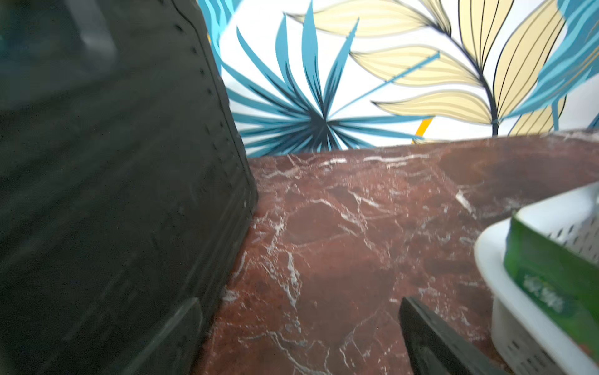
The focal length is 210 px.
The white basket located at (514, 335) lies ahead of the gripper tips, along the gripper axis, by 1 inch.
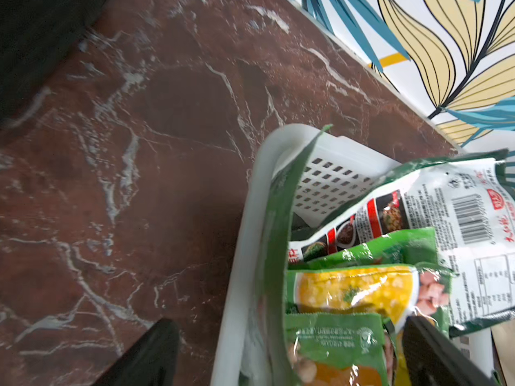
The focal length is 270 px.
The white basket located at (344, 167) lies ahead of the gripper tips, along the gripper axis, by 4 inches.
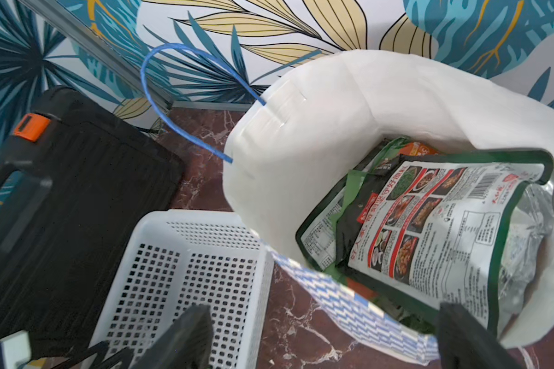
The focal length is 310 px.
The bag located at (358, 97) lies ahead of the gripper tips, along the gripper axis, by 13 inches.
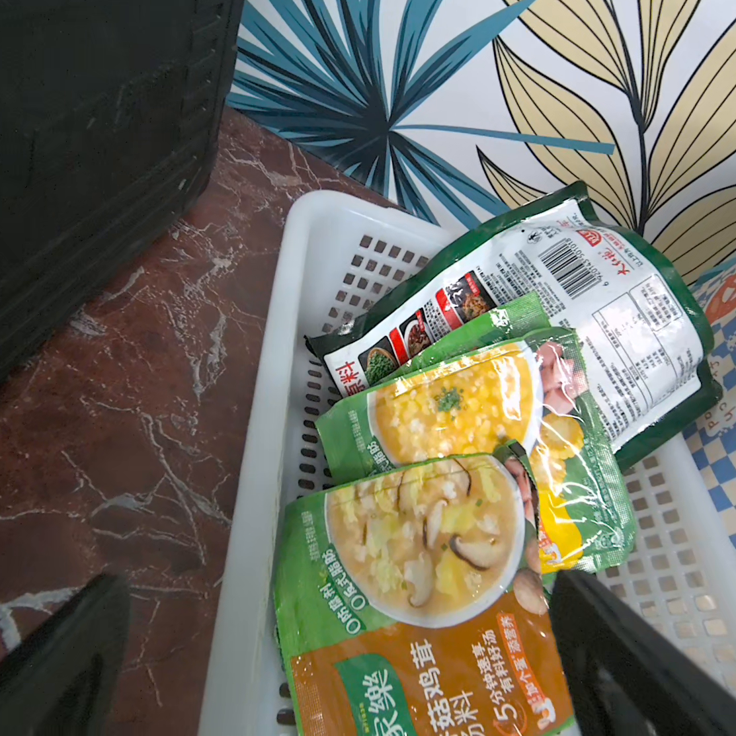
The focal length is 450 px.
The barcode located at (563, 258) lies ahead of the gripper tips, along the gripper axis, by 8 inches.
